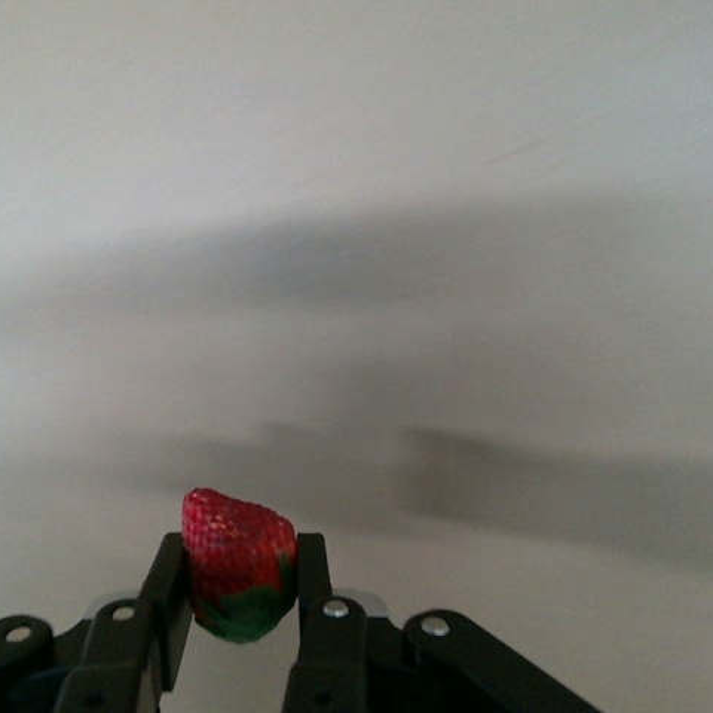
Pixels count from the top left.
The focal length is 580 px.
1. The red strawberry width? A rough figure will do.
The estimated width of the red strawberry is 3 centimeters.
